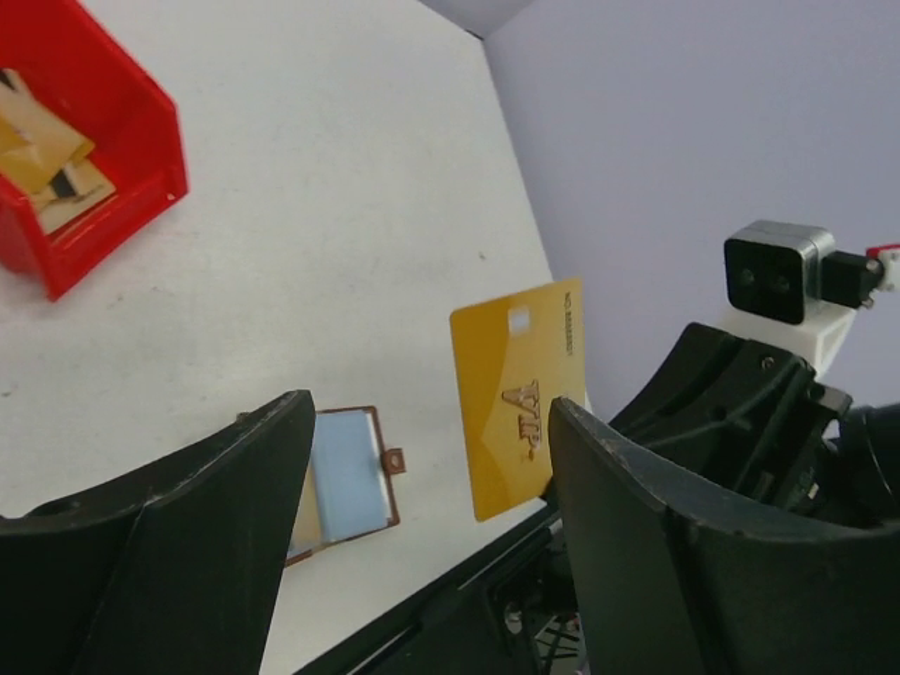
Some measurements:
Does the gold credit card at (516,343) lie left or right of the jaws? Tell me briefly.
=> To grasp the gold credit card at (516,343), the jaws have to slide right.
